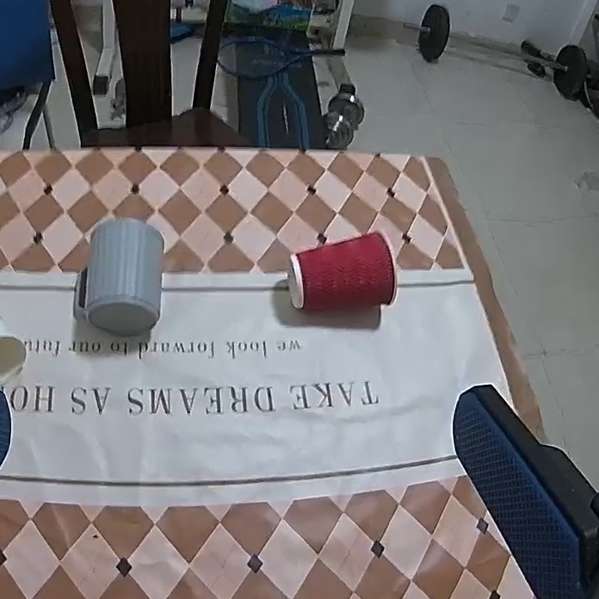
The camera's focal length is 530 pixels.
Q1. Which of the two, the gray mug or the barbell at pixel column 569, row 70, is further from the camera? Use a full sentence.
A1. Of the gray mug and the barbell at pixel column 569, row 70, the more distant from the viewpoint is the barbell.

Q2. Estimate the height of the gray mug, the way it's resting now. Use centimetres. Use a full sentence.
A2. The gray mug stands 8.6 cm high.

